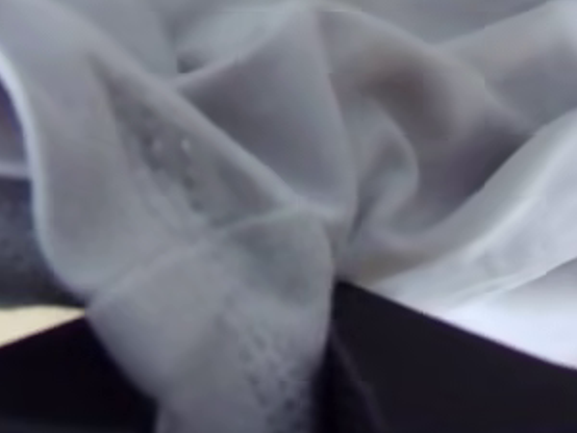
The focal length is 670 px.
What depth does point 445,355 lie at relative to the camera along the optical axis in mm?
65

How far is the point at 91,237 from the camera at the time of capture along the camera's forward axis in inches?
2.90

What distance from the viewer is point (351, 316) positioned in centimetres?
8.2

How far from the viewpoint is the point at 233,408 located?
71mm

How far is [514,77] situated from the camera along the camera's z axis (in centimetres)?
18.6

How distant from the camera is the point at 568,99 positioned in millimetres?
191

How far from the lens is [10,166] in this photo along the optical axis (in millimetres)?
81

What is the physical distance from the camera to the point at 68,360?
6.4cm

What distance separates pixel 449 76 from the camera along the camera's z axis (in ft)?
0.556
